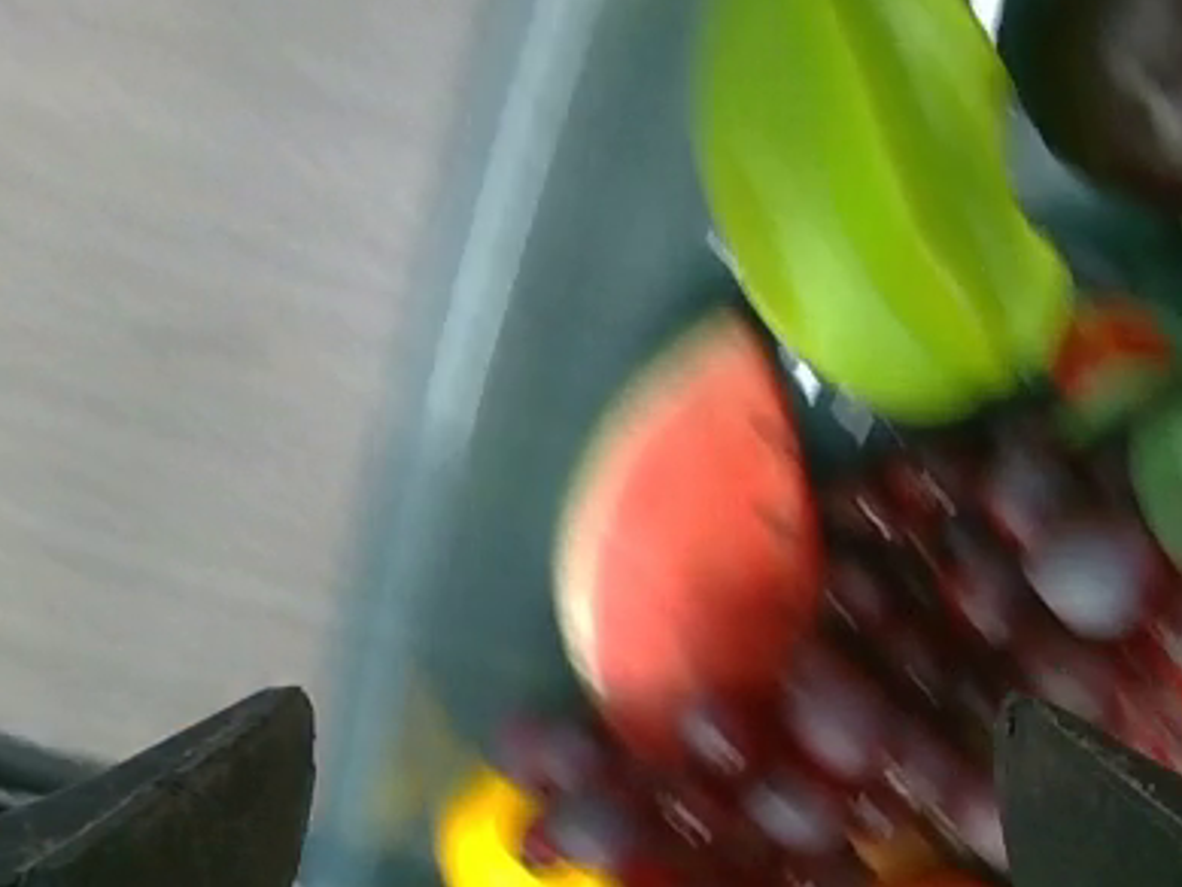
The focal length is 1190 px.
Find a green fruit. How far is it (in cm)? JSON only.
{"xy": [852, 83], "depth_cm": 20.4}
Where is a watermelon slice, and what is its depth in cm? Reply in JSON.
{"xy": [688, 539], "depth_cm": 26.1}
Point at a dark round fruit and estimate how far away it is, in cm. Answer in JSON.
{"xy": [1095, 569], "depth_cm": 20.3}
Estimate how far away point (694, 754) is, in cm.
24.7
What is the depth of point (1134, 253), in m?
0.25
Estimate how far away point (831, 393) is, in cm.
27.6
